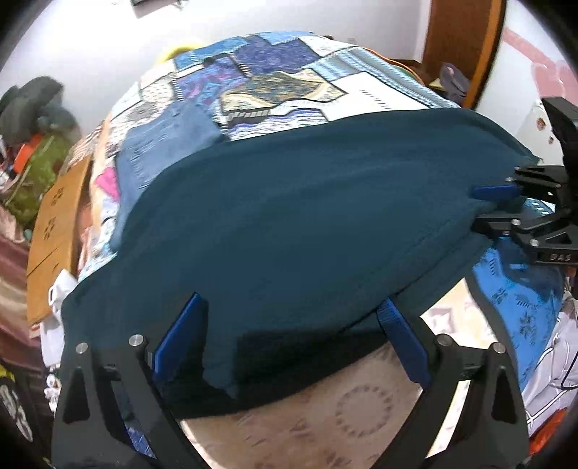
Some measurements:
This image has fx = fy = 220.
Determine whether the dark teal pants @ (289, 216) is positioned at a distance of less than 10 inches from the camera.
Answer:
Yes
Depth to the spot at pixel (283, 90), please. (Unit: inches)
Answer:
13.9 inches
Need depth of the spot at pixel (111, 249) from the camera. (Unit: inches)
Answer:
10.4 inches
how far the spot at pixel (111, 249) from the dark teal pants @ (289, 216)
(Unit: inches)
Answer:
11.9 inches
